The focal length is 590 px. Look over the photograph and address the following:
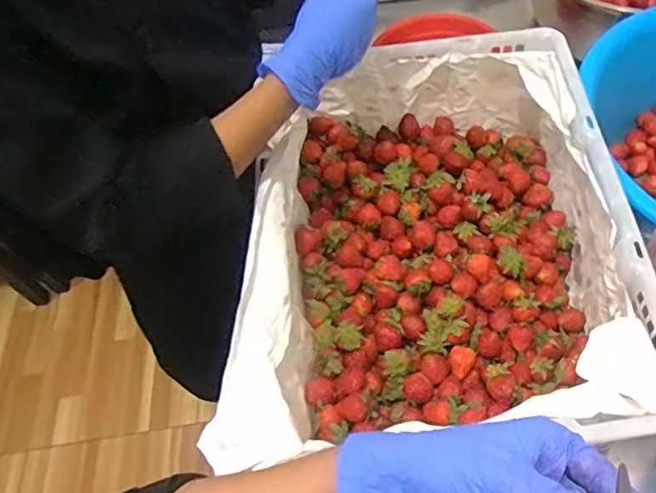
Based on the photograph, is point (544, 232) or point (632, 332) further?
point (544, 232)

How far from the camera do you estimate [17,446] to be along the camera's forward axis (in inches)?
58.24

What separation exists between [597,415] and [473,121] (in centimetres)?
43.4

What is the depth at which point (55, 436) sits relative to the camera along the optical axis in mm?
1452

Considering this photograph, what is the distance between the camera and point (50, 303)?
5.390ft

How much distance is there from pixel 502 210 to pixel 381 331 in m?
0.22

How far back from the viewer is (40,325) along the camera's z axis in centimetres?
160.7

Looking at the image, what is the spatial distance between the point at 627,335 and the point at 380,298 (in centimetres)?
25.2

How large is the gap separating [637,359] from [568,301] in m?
0.18

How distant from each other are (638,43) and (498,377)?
45.0 cm

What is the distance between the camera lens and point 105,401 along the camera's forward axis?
1488mm

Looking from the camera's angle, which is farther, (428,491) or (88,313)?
(88,313)

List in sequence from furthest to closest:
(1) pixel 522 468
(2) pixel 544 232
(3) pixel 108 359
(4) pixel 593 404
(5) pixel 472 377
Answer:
(3) pixel 108 359, (2) pixel 544 232, (5) pixel 472 377, (4) pixel 593 404, (1) pixel 522 468

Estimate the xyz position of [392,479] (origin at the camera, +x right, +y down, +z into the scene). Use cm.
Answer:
(3.3, 11.7, 29.1)

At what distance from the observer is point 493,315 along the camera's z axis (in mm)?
607

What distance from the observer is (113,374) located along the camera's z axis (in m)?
1.53

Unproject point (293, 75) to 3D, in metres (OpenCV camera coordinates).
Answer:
(-0.025, -0.141, 0.514)

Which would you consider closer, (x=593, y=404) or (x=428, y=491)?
(x=428, y=491)

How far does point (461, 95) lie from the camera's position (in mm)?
718

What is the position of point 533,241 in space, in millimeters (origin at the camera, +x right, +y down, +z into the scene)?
(231, -6, 638)

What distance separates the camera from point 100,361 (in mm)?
1540

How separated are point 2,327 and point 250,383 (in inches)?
53.55

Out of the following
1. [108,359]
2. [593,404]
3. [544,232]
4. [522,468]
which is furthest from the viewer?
[108,359]
